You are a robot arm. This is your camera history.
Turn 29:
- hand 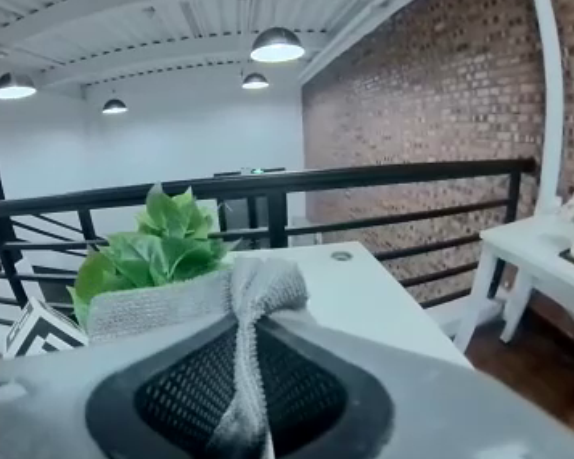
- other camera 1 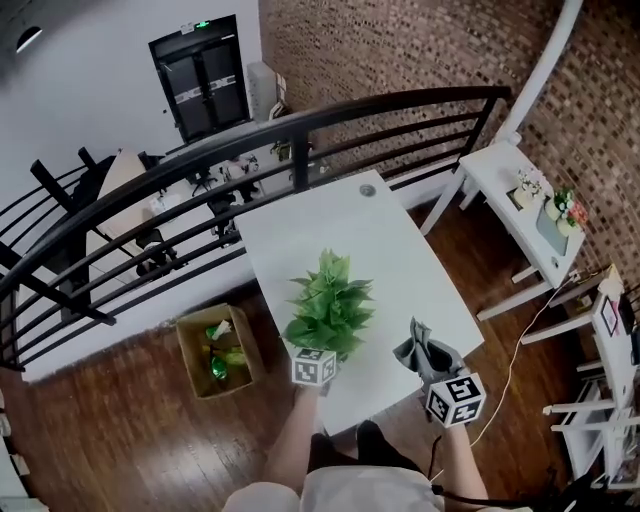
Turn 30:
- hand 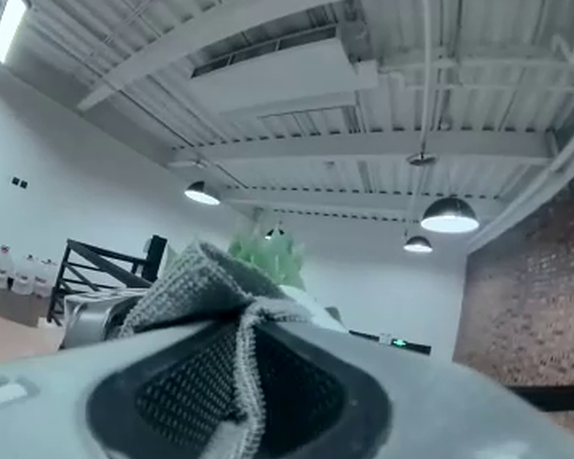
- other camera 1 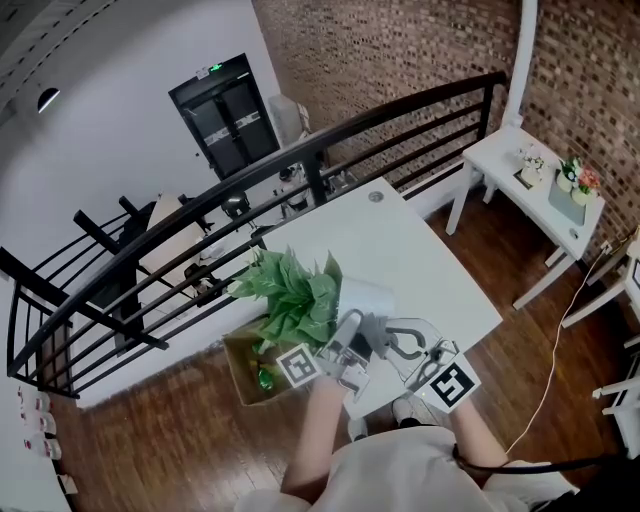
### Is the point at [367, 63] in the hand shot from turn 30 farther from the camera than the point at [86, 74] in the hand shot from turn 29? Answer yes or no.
no

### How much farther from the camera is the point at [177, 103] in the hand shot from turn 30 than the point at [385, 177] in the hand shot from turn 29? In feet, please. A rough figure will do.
4 feet

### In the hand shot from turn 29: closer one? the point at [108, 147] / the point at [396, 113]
the point at [396, 113]

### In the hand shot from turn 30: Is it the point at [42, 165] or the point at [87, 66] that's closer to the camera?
the point at [87, 66]

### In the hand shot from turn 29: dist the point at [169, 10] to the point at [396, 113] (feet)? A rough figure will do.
10 feet

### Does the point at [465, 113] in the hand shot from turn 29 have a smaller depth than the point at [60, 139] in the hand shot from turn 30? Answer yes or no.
yes

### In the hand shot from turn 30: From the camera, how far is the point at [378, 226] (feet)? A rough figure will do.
15 feet

